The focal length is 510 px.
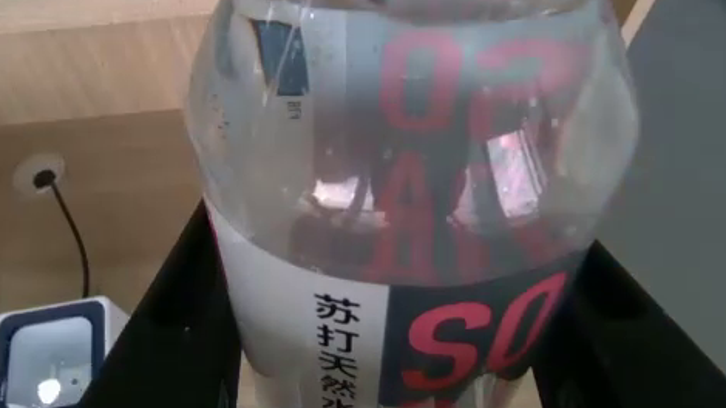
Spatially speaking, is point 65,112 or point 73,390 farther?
point 65,112

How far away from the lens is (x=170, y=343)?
75mm

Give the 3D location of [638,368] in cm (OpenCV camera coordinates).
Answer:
(3.9, 2.3, 7.4)

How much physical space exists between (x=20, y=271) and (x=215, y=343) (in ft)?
1.688

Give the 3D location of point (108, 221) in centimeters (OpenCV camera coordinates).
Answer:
(-27.1, 1.9, 51.6)

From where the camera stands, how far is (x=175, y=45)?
0.523 m

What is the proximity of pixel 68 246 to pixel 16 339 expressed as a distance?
13.7 centimetres

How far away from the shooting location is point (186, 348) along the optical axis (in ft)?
0.244

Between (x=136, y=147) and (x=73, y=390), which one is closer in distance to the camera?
(x=73, y=390)

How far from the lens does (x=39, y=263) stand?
48.4cm

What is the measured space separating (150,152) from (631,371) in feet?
1.896

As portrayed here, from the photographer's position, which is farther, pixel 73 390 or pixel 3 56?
pixel 3 56

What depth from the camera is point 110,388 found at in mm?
67

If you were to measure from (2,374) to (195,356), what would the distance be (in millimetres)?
401

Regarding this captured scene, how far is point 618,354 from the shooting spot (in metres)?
0.076

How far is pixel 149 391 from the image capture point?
0.068 meters

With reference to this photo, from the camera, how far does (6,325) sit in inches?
14.97
